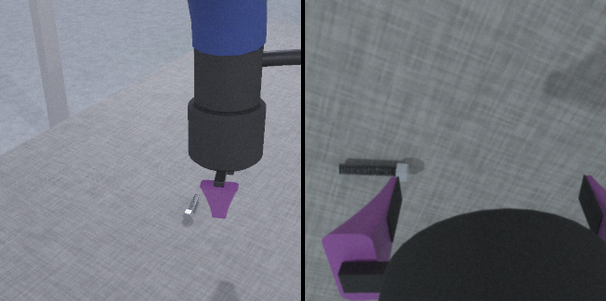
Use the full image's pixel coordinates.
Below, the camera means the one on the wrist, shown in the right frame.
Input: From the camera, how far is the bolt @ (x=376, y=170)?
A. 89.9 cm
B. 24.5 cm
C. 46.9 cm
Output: B
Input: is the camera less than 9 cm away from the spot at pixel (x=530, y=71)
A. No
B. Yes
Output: A
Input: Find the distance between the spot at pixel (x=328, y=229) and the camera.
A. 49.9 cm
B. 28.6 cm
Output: B
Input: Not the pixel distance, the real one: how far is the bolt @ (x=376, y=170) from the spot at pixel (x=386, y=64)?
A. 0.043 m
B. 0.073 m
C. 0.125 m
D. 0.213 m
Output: B
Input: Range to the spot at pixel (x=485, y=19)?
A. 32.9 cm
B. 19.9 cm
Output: B
